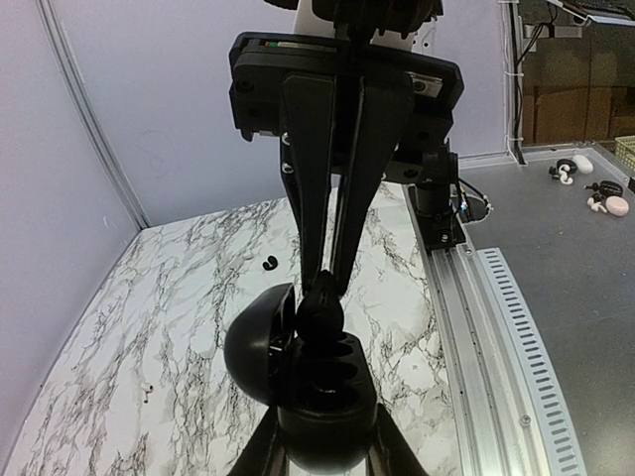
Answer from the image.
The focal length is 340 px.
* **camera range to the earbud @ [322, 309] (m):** 0.11
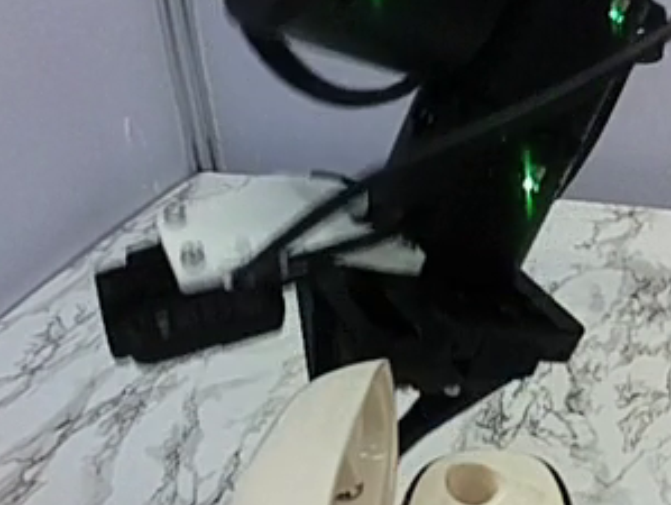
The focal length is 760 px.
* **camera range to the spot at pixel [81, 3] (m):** 0.79
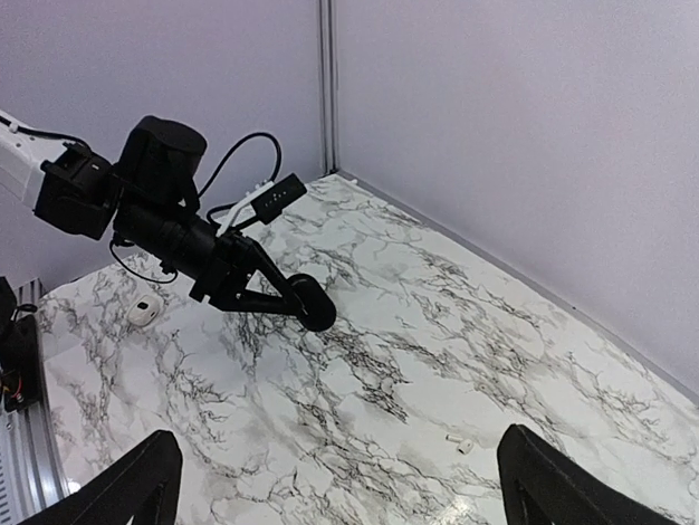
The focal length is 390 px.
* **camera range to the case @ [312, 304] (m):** 0.38
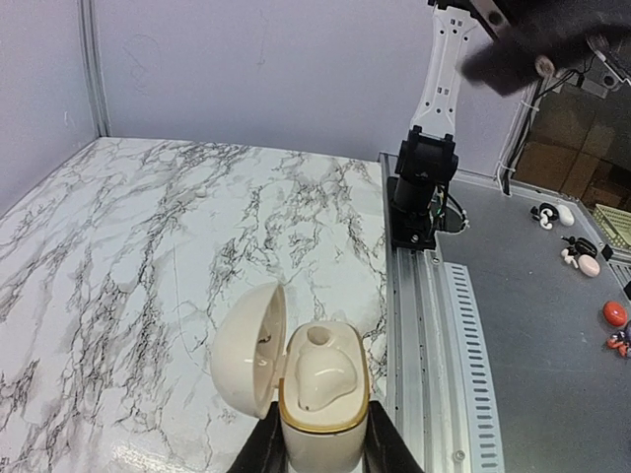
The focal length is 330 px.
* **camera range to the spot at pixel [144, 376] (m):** 0.28
